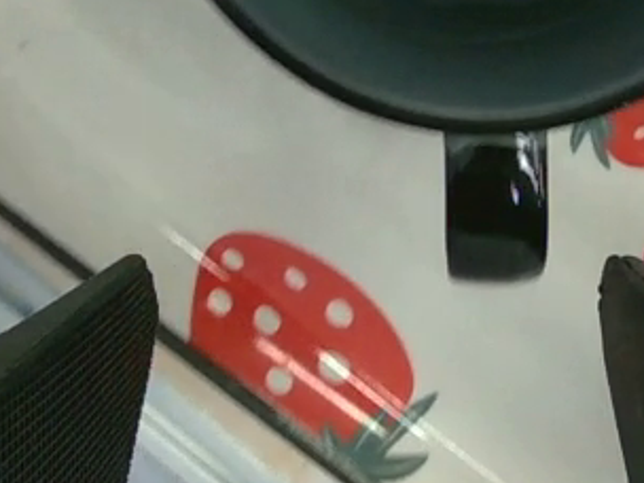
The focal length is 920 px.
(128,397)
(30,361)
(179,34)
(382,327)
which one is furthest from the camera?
(382,327)

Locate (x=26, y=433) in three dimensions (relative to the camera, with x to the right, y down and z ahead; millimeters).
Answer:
(-30, 19, 98)

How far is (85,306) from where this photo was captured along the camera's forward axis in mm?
121

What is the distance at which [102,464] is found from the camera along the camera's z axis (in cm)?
12.4

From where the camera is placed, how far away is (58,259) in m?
0.23

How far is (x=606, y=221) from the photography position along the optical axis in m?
0.22

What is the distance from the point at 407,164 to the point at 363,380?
2.40 inches

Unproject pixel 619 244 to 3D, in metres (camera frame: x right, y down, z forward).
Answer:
(0.074, 0.001, 0.222)

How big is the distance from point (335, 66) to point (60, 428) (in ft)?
0.18

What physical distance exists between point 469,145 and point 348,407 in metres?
0.13

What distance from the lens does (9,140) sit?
8.67 inches

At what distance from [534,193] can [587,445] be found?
0.13 m

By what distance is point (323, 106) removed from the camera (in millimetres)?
215

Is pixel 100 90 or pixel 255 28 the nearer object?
pixel 255 28

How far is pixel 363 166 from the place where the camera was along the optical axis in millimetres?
220

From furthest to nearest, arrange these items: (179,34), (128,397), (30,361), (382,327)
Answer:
1. (382,327)
2. (179,34)
3. (128,397)
4. (30,361)

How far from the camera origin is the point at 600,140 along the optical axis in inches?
8.32

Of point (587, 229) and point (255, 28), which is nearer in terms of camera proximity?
point (255, 28)

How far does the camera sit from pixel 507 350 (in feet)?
0.78

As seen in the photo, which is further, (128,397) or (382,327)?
(382,327)

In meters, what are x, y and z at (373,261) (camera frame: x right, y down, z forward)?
(0.013, 0.005, 0.231)

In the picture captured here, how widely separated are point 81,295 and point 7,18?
11.0 centimetres
